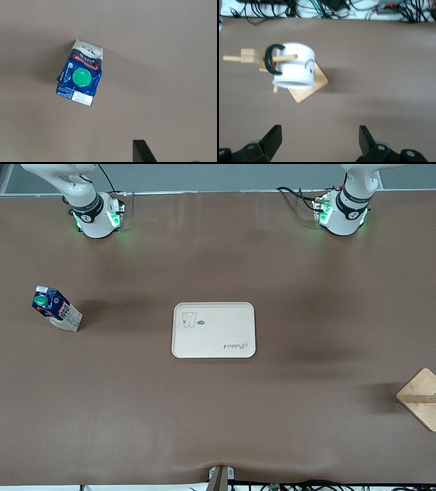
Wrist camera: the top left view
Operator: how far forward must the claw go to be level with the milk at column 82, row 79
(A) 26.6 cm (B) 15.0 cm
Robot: A
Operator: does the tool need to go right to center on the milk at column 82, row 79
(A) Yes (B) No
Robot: A
